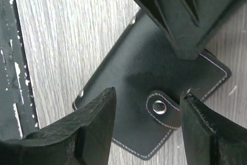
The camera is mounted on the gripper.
**Question:** gripper pushed 0.01 metres where it points... still short of the card holder at (141, 65)? Yes or no?
**Answer:** yes

**Question:** Lateral offset, tool tip to the card holder at (141, 65) (m)?
**Answer:** left: 0.004 metres

